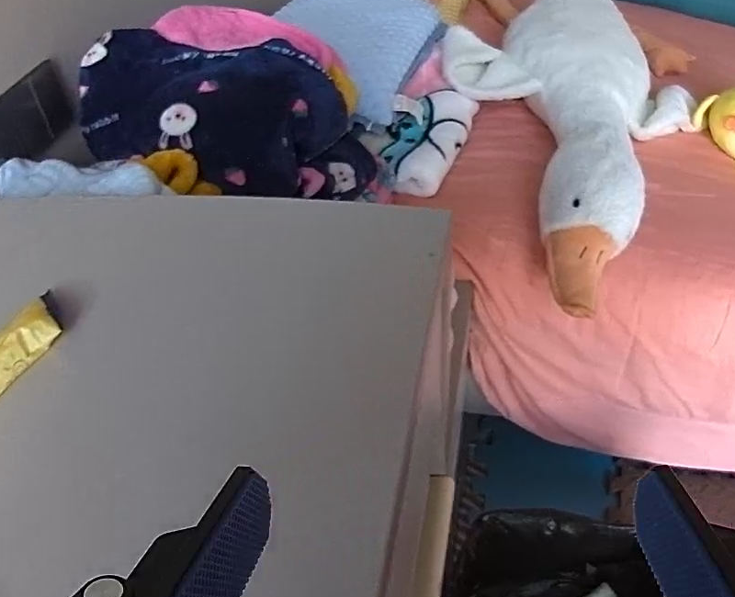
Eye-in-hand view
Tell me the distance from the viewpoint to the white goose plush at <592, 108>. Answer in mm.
763 mm.
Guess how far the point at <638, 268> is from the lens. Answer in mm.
682 mm.
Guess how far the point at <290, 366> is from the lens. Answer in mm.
256 mm.
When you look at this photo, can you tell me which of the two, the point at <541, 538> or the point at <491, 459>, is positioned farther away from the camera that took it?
The point at <491, 459>.
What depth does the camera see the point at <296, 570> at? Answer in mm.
191 mm.
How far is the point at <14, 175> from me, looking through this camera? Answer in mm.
506 mm.
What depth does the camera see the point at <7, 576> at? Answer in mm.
191 mm.
